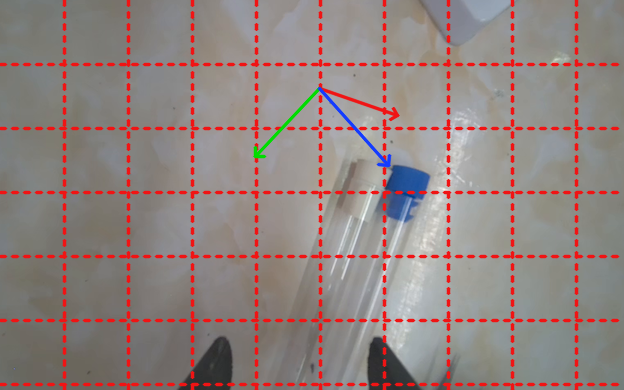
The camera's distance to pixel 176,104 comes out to 12 cm.
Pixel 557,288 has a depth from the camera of 13 cm.
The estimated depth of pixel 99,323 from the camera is 12 cm.
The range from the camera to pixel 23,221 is 12 cm.
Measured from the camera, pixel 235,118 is 12 cm away.
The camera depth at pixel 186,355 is 13 cm.
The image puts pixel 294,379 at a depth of 13 cm.
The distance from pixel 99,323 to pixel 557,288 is 21 cm.
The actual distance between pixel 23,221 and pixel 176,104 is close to 9 cm.
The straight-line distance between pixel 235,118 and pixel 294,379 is 12 cm.
